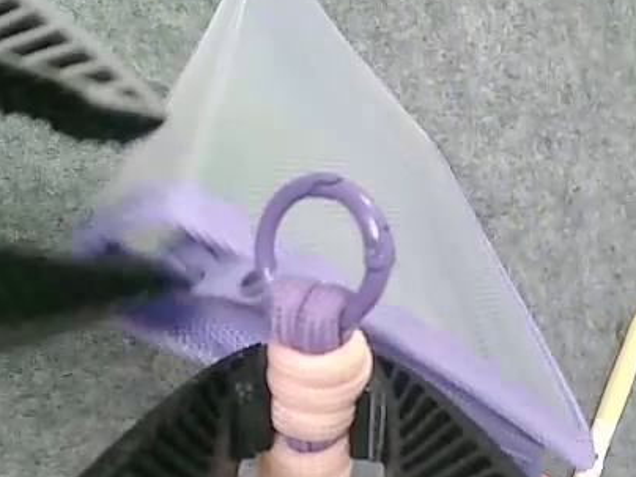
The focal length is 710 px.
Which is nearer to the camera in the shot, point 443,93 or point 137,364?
point 137,364

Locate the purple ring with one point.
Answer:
[320,240]

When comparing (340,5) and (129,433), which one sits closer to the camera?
(129,433)

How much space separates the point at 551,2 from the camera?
1.195ft

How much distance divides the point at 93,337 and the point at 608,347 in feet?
0.81

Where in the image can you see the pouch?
[304,114]

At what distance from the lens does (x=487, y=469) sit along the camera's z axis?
0.10 m

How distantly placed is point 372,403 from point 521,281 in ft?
0.82

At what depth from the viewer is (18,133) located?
299mm

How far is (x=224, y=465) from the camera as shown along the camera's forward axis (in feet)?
0.34

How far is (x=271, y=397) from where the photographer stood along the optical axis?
4.61 inches

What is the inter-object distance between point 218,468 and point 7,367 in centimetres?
21.9

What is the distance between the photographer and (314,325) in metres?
0.11

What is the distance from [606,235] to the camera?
361mm

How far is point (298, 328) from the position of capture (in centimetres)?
11.4

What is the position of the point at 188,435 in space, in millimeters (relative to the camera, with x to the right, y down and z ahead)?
(-19, 29, 106)

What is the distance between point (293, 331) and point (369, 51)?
247 mm

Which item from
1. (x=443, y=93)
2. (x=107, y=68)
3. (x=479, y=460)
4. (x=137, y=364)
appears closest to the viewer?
(x=479, y=460)

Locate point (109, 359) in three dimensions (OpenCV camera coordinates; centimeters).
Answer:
(-8.6, 5.0, 29.9)
